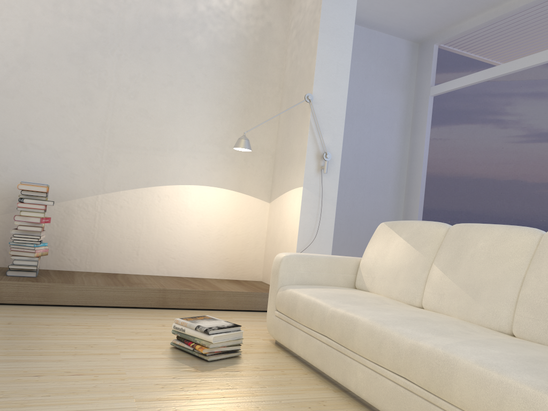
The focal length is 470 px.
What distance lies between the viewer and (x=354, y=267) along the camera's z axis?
3199 mm

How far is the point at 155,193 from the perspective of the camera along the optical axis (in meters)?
4.31

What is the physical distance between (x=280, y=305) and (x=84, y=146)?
2.33 meters

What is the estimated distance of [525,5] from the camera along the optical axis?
5.31m

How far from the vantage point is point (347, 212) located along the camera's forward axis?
255 inches

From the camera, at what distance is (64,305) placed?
11.2 ft

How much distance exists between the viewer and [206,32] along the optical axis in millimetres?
4490

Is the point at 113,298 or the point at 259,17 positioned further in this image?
the point at 259,17

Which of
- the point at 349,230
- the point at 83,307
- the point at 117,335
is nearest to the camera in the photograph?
the point at 117,335

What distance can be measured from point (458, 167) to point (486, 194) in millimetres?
758

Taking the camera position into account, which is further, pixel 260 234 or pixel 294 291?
pixel 260 234

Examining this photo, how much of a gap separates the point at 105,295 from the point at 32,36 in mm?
2235

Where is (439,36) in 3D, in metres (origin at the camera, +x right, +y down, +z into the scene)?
(2.29, -2.33, 6.55)

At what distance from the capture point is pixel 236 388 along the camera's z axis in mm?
2111

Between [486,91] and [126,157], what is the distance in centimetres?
784

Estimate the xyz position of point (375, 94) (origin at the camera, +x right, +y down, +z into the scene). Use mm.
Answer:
(1421, -1548, 6649)

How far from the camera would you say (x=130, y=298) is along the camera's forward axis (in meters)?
3.55

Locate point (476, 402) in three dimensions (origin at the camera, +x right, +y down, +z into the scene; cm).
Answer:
(63, 62, 148)

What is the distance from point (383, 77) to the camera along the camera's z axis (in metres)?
6.70

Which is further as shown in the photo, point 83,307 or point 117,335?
point 83,307

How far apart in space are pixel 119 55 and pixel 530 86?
803cm

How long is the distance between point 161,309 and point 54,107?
192 centimetres

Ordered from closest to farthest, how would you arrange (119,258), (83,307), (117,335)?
(117,335)
(83,307)
(119,258)
